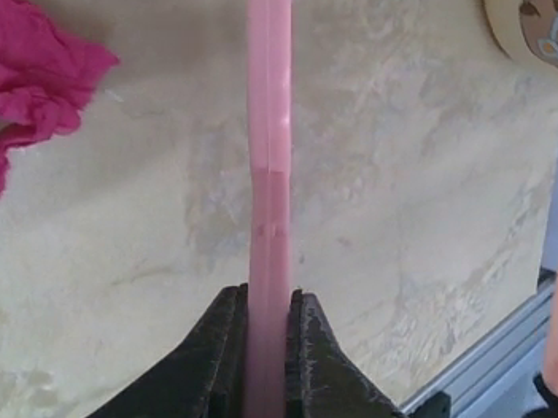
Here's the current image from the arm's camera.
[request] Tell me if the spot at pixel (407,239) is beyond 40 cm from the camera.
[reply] yes
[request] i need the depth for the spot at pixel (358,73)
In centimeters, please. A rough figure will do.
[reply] Depth: 39 cm.
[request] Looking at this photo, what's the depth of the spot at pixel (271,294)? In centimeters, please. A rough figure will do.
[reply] Looks like 13 cm.
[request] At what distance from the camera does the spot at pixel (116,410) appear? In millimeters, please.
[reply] Its depth is about 84 mm.
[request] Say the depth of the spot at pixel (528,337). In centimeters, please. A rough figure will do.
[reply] It's about 69 cm away.
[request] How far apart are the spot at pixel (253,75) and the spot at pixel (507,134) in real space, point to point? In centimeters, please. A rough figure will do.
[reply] They're about 42 cm apart.
